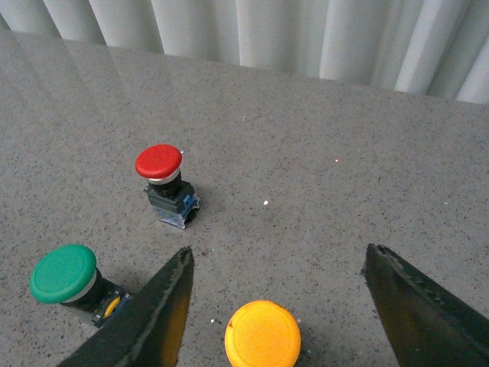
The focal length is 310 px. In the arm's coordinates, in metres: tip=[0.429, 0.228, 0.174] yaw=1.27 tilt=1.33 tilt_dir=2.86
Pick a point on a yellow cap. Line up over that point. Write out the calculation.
Yellow cap: at (263, 335)
Spot straight below the gripper: (272, 335)
Offset right in the picture ≈ -0.004 m
Offset up in the picture ≈ 0.000 m
Picture right, in the arm's axes = (cos(yaw), sin(yaw)) = (cos(1.27), sin(1.27)) = (0.296, 0.955)
Picture up, in the arm's axes = (-sin(yaw), cos(yaw)) = (-0.955, 0.296)
Move = offset right * picture right + offset up * picture up = -0.004 * (0.296, 0.955) + 0.000 * (-0.955, 0.296) = (-0.001, -0.004) m
New position = tip + move = (0.429, 0.228) + (-0.001, -0.004) = (0.428, 0.224) m
Distance to move = sqrt((-0.001)^2 + (-0.004)^2) = 0.004 m
Lined up already (within 0.02 m)? 0.004 < 0.02, so yes
